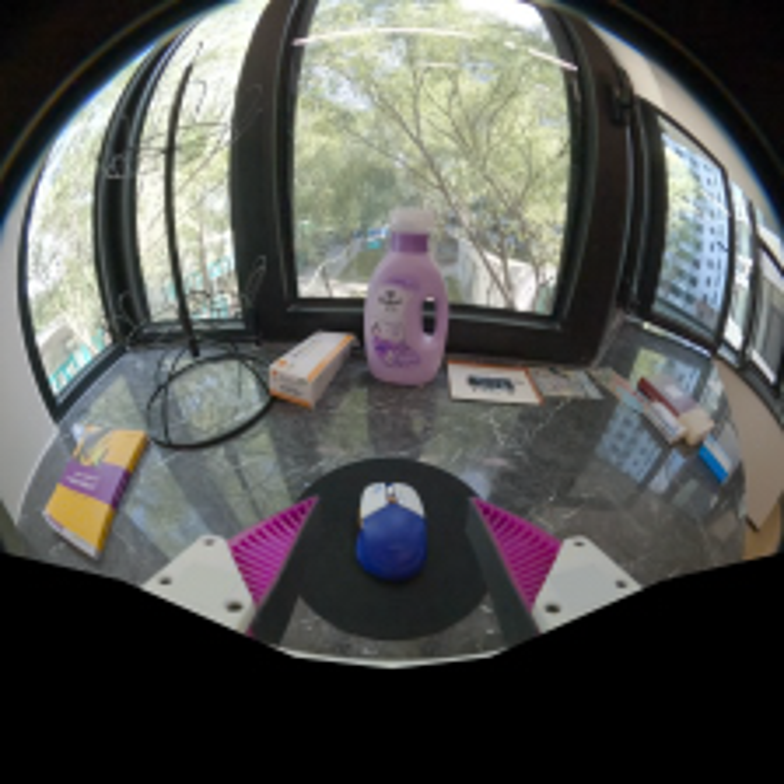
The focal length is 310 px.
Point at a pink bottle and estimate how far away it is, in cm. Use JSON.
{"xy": [397, 348], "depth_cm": 46.6}
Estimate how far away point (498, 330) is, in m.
0.554
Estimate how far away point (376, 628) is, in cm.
20.1
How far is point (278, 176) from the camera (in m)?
0.402
